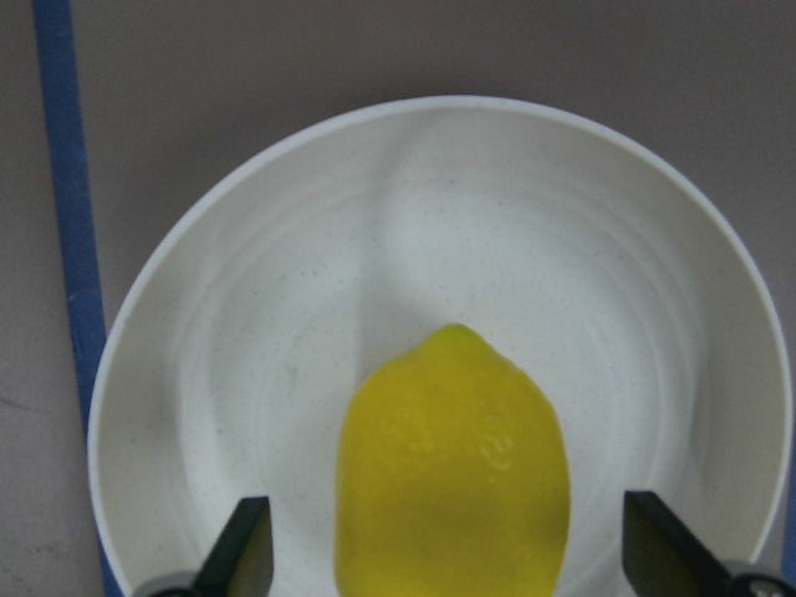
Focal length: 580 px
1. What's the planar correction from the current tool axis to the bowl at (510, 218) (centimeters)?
Right: 2.1 cm and up: 8.0 cm.
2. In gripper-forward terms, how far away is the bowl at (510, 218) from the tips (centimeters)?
1.9 cm.
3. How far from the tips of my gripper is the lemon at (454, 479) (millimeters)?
36 mm.
